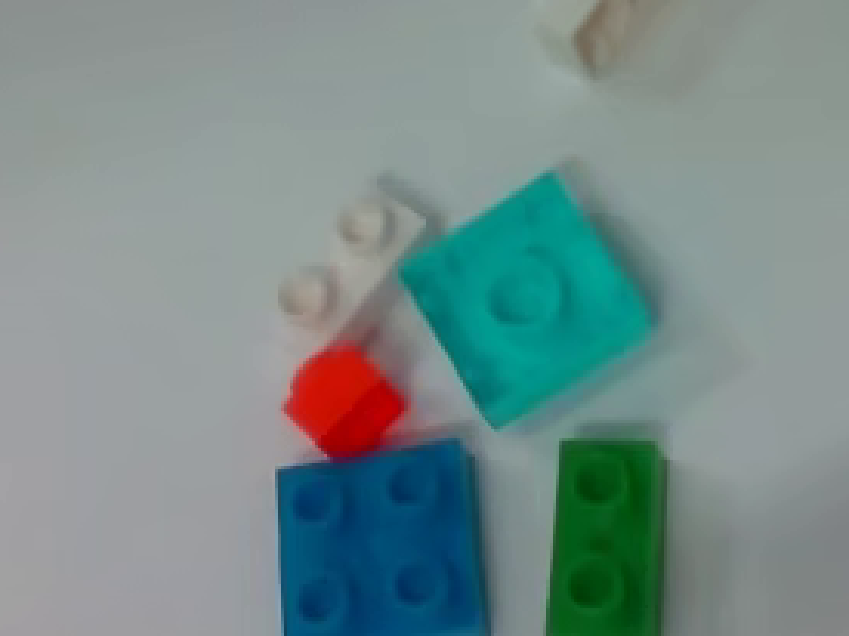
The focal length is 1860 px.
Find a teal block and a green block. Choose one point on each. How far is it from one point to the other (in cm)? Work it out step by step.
Teal block: pixel (526, 291), depth ≈ 30.8 cm
Green block: pixel (603, 544), depth ≈ 28.5 cm
Offset in the image plane ≈ 3.8 cm
Depth offset = 30.8 - 28.5 = 2.3 cm
Total distance = √(offset in the image plane² + depth offset²) = √(3.8² + 2.3²) = 4.4 cm
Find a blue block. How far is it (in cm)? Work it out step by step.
Location: (378, 557)
Edges: (279, 565), (478, 545)
Apparent span = √((478 - 279)² + (565 - 545)²) = 200 px
True span ≈ 3.2 cm
Depth = focal length × true span / apparent span = 1860 × 3.2 / 200 = 29.8 cm
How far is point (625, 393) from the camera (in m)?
0.304
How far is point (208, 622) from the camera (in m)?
0.307
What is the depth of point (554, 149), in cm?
32.8
